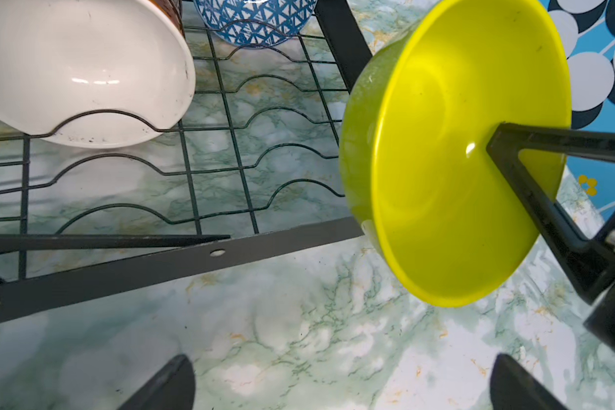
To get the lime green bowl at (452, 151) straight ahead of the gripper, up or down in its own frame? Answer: Up.
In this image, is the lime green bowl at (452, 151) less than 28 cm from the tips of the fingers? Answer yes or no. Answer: Yes.
